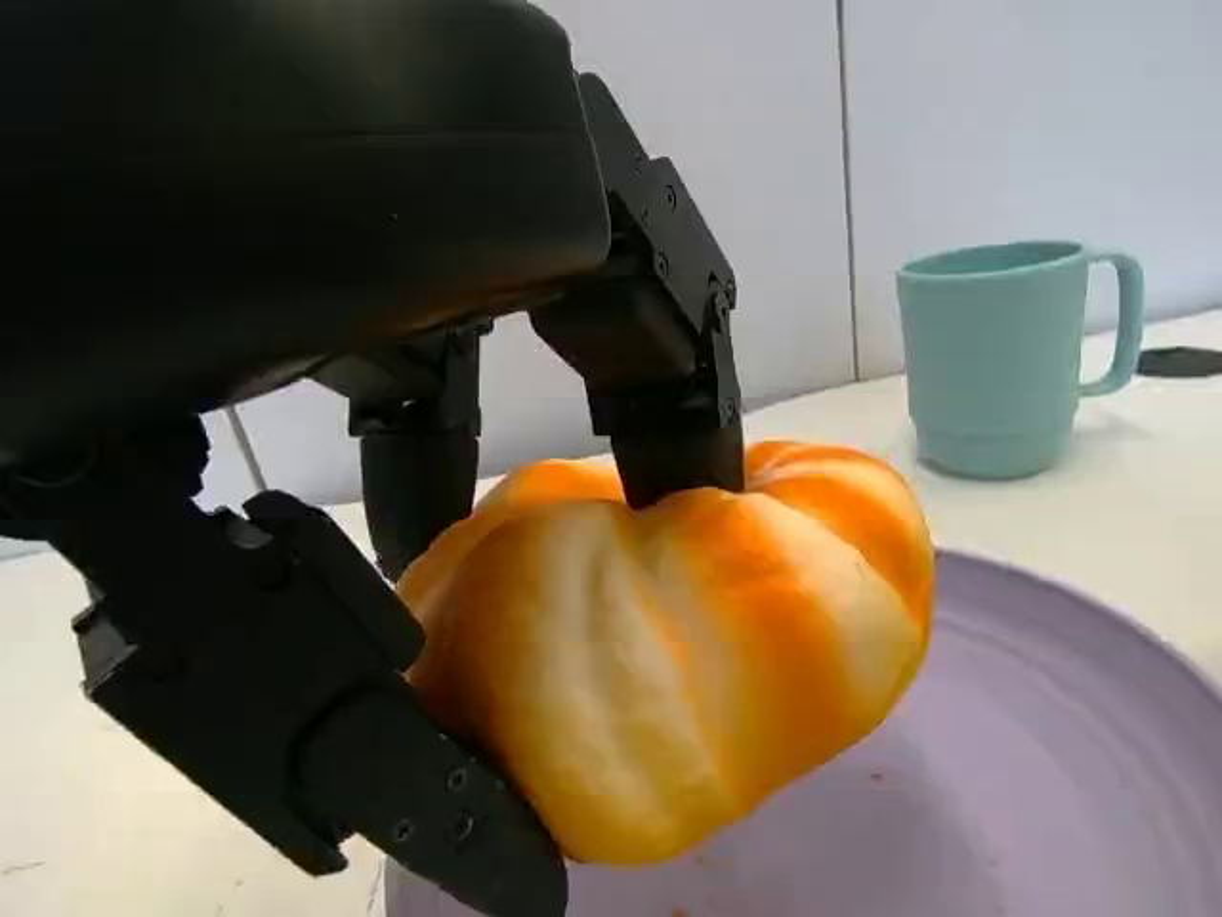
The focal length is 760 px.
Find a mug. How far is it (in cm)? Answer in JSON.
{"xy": [995, 314], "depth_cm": 28.1}
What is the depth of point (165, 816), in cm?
23.4
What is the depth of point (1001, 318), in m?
0.281
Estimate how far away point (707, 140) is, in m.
0.403
